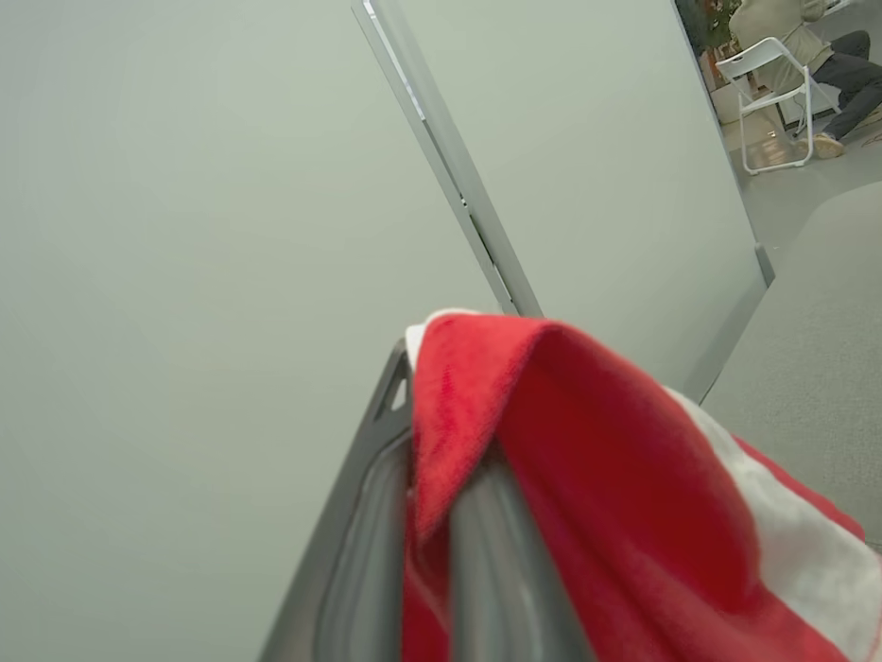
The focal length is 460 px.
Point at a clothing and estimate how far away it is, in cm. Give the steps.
Pixel: (867, 81)
Endpoints: (825, 60), (871, 111)
Size in pixels = sqrt((871 - 825)^2 + (111 - 60)^2) = 69 px
Actual size ≈ 36.6 cm
Distance from the camera = focal length * actual size / size in pixels = 460 * 36.6 / 69 = 244.0 cm
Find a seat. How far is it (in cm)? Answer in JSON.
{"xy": [766, 50], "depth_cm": 238.6}
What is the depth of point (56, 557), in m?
0.414
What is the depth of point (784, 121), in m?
2.760
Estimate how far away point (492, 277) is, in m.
0.759
